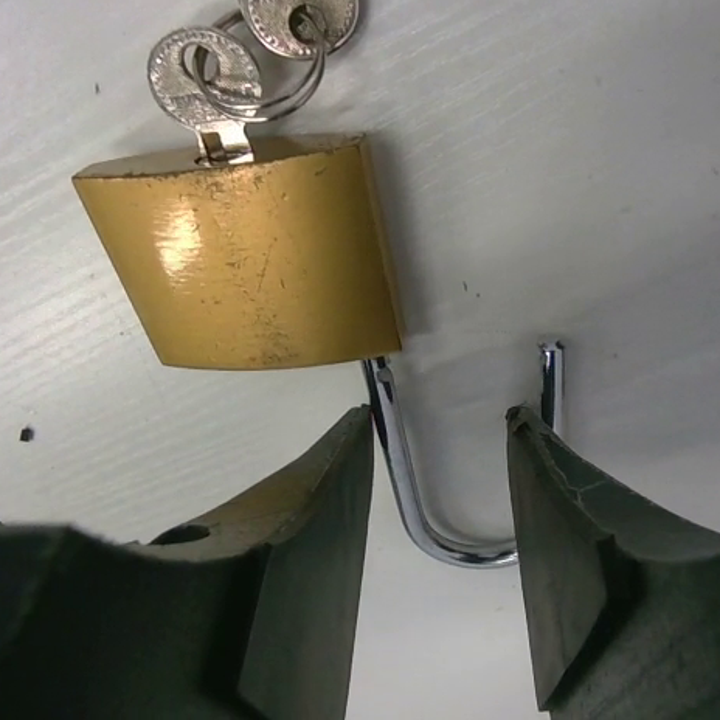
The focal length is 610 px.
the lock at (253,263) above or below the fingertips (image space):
Above.
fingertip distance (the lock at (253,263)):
6 cm.
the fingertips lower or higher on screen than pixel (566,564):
Higher.
